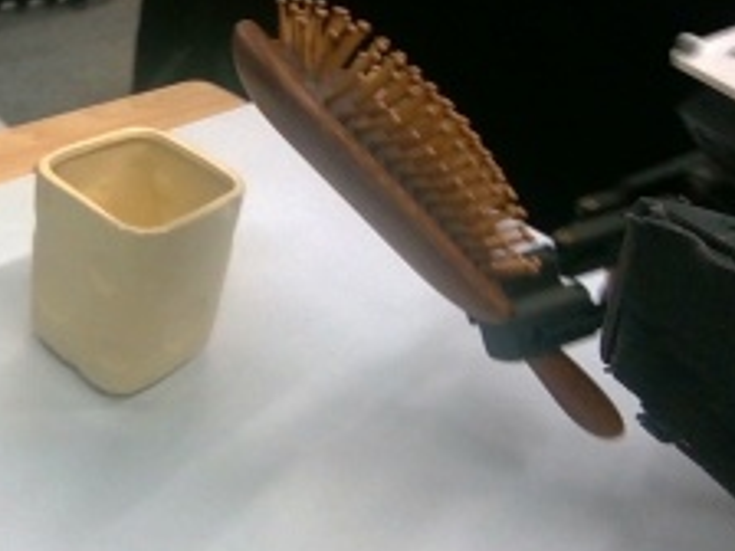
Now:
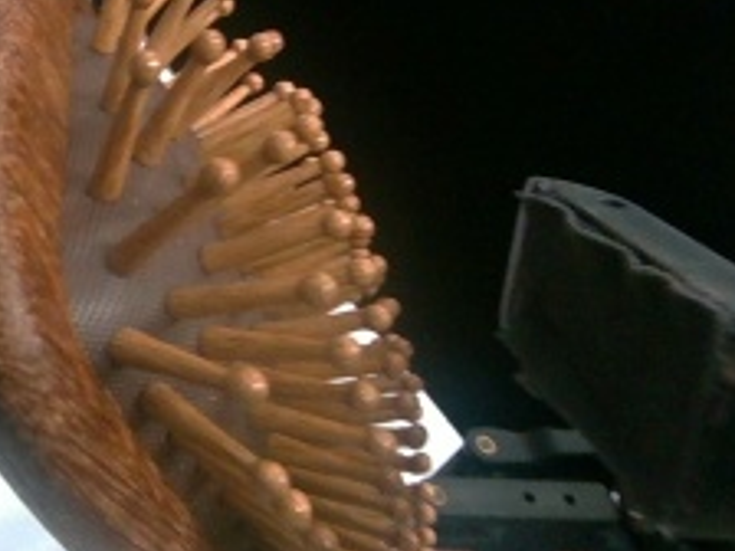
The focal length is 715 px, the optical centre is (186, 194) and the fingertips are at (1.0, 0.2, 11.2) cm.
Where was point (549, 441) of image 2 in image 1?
[627, 183]
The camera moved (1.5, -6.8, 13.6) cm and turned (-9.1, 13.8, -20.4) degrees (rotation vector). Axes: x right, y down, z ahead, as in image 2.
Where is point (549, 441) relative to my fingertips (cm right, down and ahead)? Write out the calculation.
In image 1: (627, 183)
Lens distortion: small
With the camera's turn undone = (627, 183) rotated by (9.1, -13.8, 20.4) degrees = (417, 188)
Shift in y = 188 − 441 = -253 px
Pixels from centre = 188 − 194 = -6 px
Depth = (focal length × move down − pixels from centre × move ahead) / shift = (715 × (-6.8) − (-6) × 13.6) / (-253) = (-4862 − (-81.6)) / (-253) = -4780.4 / (-253) = 18.9 cm
Right of the camera = (x − centre x) × depth / focal length = (549 − 186) × 18.9 / 715 = 9.6 cm
Down from the camera = (y − centre y) × depth / focal length = (441 − 194) × 18.9 / 715 = 6.5 cm
Offset = (right, down, depth) − fingertips = (9.6, 6.5, 18.9) − (1.0, 0.2, 11.2) = (8.6, 6.3, 7.7) cm
Between the fingers? no
